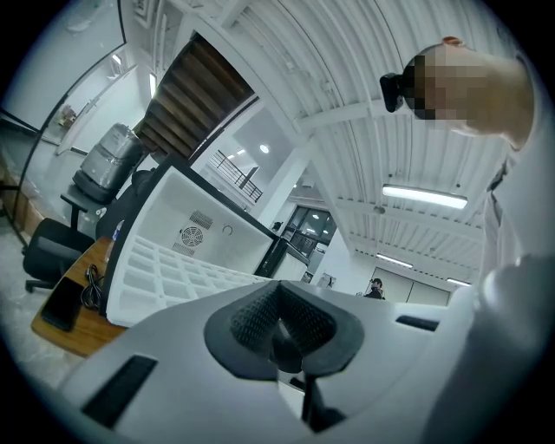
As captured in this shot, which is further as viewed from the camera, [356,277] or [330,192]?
[356,277]

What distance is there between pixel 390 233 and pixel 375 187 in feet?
5.75

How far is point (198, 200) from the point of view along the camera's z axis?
1.445 ft

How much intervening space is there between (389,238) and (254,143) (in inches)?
167.77

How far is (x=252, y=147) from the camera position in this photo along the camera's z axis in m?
2.71

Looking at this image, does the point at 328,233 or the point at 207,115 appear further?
the point at 328,233

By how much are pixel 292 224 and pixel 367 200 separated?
344.5 centimetres

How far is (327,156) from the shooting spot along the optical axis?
2040mm

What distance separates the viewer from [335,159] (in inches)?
78.47

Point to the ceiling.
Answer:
(347,104)

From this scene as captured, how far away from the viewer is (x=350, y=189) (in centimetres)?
241.2

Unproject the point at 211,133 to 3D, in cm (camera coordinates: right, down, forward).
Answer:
(-120.8, -159.0, 195.4)

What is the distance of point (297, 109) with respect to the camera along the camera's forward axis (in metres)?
1.48

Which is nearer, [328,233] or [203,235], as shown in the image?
[203,235]

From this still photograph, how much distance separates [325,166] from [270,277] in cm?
236.5

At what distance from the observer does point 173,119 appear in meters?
1.59

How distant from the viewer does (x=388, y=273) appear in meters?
4.21

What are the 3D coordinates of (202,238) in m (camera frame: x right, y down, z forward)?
(-0.305, 0.073, 0.484)
